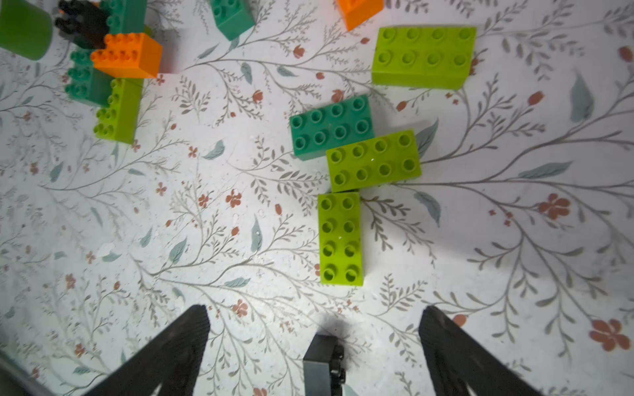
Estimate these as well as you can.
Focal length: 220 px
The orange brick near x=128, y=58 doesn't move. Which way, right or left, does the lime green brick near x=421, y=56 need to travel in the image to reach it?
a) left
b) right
a
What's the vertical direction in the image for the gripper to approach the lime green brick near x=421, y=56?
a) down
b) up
b
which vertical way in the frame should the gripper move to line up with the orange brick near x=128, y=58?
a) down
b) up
b
